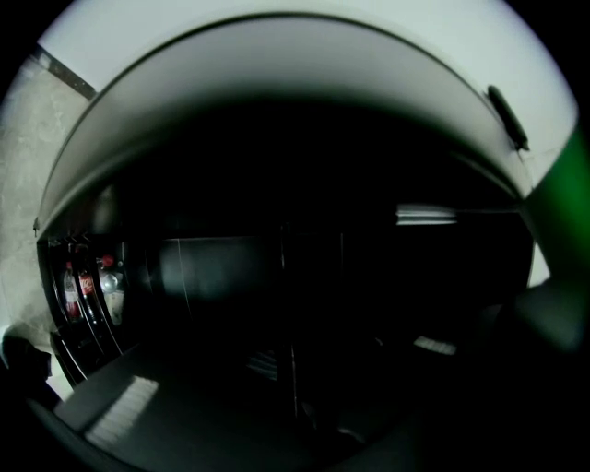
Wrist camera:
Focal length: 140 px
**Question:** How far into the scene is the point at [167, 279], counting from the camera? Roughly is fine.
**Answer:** 283 millimeters.

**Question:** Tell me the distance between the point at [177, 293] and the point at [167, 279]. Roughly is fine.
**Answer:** 49 millimeters.

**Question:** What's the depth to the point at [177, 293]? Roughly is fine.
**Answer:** 279 millimeters.

